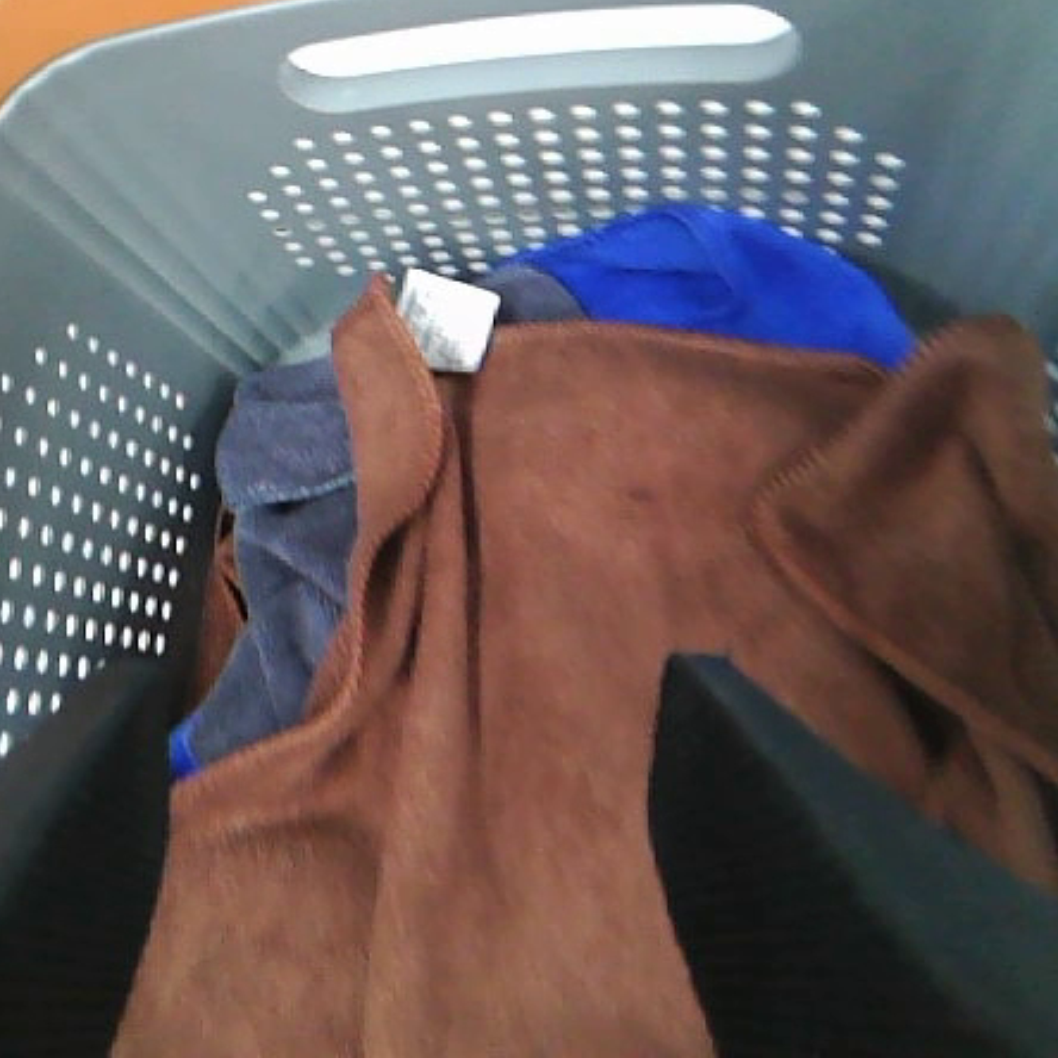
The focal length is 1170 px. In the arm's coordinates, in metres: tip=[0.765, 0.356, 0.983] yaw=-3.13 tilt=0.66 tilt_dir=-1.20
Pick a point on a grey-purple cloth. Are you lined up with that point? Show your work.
Grey-purple cloth: pixel (294, 508)
Going straight down, the gripper lands at: (565, 737)
Error right in the image ≈ -0.076 m
Error up in the image ≈ 0.060 m
Image right, in the arm's axes = (cos(yaw), sin(yaw)) = (cos(-3.13), sin(-3.13)) = (-1.000, -0.012)
Image up, in the arm's axes = (-sin(yaw), cos(yaw)) = (0.012, -1.000)
Move = error right · image right + error up · image up = -0.076 · (-1.000, -0.012) + 0.060 · (0.012, -1.000) = (0.077, -0.059) m
New position = tip + move = (0.765, 0.356) + (0.077, -0.059) = (0.842, 0.297) m
Length of the move = √(0.077² + (-0.059)²) = 0.097 m
Lined up (within 0.02 m)? 0.097 ≥ 0.02, so no
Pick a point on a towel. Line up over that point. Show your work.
Towel: pixel (604, 701)
Going straight down, the gripper lands at: (565, 737)
Error right in the image ≈ 0.009 m
Error up in the image ≈ 0.008 m
Image right, in the arm's axes = (cos(yaw), sin(yaw)) = (cos(-3.13), sin(-3.13)) = (-1.000, -0.012)
Image up, in the arm's axes = (-sin(yaw), cos(yaw)) = (0.012, -1.000)
Move = error right · image right + error up · image up = 0.009 · (-1.000, -0.012) + 0.008 · (0.012, -1.000) = (-0.009, -0.008) m
New position = tip + move = (0.765, 0.356) + (-0.009, -0.008) = (0.756, 0.348) m
Length of the move = √((-0.009)² + (-0.008)²) = 0.012 m
Already lined up (within 0.02 m)? 0.012 < 0.02, so yes
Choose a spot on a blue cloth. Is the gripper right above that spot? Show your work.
Blue cloth: pixel (744, 272)
Going straight down, the gripper lands at: (565, 737)
Error right in the image ≈ 0.047 m
Error up in the image ≈ 0.123 m
Image right, in the arm's axes = (cos(yaw), sin(yaw)) = (cos(-3.13), sin(-3.13)) = (-1.000, -0.012)
Image up, in the arm's axes = (-sin(yaw), cos(yaw)) = (0.012, -1.000)
Move = error right · image right + error up · image up = 0.047 · (-1.000, -0.012) + 0.123 · (0.012, -1.000) = (-0.046, -0.124) m
New position = tip + move = (0.765, 0.356) + (-0.046, -0.124) = (0.719, 0.232) m
Length of the move = √((-0.046)² + (-0.124)²) = 0.132 m
Lined up (within 0.02 m)? 0.132 ≥ 0.02, so no
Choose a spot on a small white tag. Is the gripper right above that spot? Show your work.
Small white tag: pixel (449, 320)
Going straight down, the gripper lands at: (565, 737)
Error right in the image ≈ -0.032 m
Error up in the image ≈ 0.111 m
Image right, in the arm's axes = (cos(yaw), sin(yaw)) = (cos(-3.13), sin(-3.13)) = (-1.000, -0.012)
Image up, in the arm's axes = (-sin(yaw), cos(yaw)) = (0.012, -1.000)
Move = error right · image right + error up · image up = -0.032 · (-1.000, -0.012) + 0.111 · (0.012, -1.000) = (0.033, -0.111) m
New position = tip + move = (0.765, 0.356) + (0.033, -0.111) = (0.798, 0.245) m
Length of the move = √(0.033² + (-0.111)²) = 0.116 m
Lined up (within 0.02 m)? 0.116 ≥ 0.02, so no
